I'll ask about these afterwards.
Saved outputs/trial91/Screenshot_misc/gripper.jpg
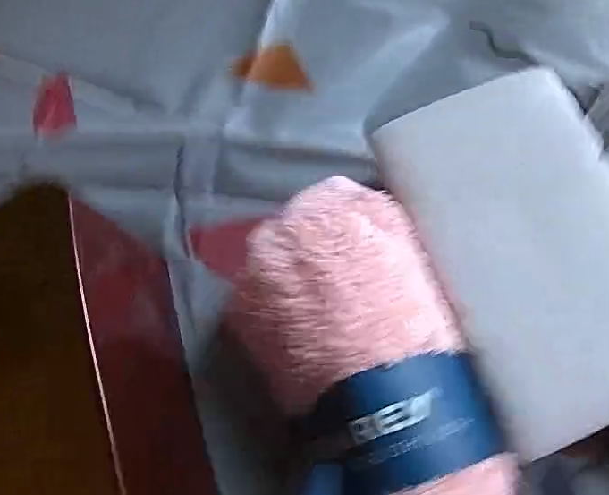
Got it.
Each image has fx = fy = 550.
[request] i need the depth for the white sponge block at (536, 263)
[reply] 4.9 inches or so.
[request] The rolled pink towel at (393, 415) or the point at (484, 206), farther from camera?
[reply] The point at (484, 206) sits farther back.
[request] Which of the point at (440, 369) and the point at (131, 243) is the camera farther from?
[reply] My answer is the point at (131, 243).
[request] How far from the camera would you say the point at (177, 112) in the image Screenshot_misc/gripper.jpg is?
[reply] Somewhere near 7.4 inches.
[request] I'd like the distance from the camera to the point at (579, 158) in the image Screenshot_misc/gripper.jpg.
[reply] Roughly 5.1 inches.
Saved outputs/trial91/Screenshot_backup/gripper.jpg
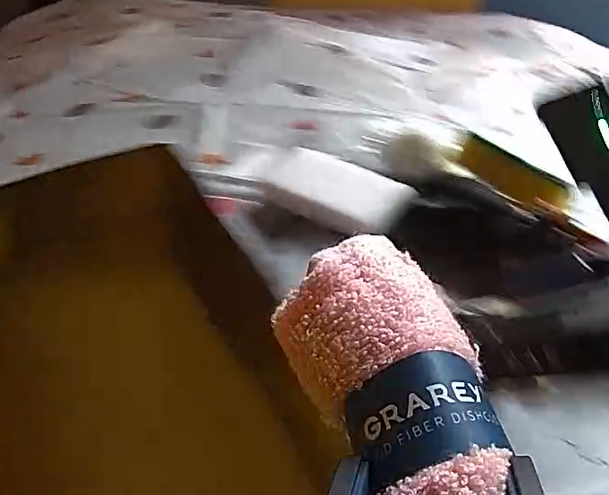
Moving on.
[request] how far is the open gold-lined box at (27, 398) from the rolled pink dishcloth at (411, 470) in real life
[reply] Somewhere around 9.1 inches.
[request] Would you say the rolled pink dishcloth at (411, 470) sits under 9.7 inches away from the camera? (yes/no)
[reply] Yes.
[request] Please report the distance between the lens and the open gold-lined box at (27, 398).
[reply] Somewhere near 10.2 inches.
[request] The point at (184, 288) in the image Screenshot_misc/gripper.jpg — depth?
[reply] Somewhere near 6.6 inches.
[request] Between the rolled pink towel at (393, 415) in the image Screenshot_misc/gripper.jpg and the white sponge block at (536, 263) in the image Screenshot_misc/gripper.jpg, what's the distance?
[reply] Close to 2.0 inches.
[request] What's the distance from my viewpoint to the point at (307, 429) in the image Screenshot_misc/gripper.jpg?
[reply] It's about 4.7 inches away.
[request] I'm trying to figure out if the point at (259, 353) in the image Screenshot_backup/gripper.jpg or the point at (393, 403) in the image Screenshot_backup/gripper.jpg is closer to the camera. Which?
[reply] The closer one is the point at (393, 403) in the image Screenshot_backup/gripper.jpg.
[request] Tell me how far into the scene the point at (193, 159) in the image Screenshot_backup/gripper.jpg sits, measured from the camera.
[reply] Roughly 17.5 inches from the viewpoint.
